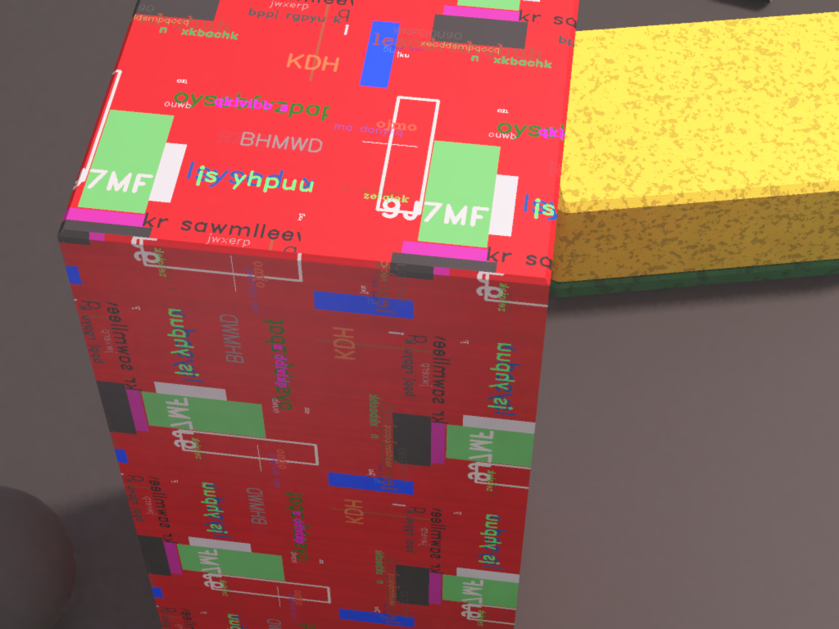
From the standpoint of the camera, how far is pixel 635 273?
0.458 metres

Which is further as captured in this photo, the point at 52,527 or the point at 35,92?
the point at 35,92

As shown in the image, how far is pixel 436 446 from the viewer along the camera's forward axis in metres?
0.285

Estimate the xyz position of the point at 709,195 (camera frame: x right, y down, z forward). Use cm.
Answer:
(7.7, -3.1, 43.6)

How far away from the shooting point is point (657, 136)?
17.64 inches

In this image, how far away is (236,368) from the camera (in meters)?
0.274

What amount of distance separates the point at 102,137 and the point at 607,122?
0.215 m

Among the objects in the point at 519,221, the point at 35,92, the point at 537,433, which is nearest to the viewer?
the point at 519,221

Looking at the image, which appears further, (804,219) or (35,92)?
(35,92)

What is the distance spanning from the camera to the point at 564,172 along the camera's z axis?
44.0 cm

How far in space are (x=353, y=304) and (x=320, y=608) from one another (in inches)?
4.12

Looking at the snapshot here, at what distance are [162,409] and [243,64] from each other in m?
0.061

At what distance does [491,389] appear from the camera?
0.883ft

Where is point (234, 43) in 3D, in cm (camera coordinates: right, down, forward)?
(-3.1, -4.5, 27.6)

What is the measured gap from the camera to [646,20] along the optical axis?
1.747ft

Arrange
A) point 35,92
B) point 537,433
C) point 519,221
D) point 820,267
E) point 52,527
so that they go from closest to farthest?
1. point 519,221
2. point 52,527
3. point 537,433
4. point 820,267
5. point 35,92

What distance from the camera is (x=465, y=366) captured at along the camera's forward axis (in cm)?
26.5

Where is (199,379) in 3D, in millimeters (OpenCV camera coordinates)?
(-37, 11, 278)

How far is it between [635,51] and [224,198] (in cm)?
23.8

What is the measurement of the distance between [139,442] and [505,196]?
0.283 ft

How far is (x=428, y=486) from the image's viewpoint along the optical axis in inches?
11.64
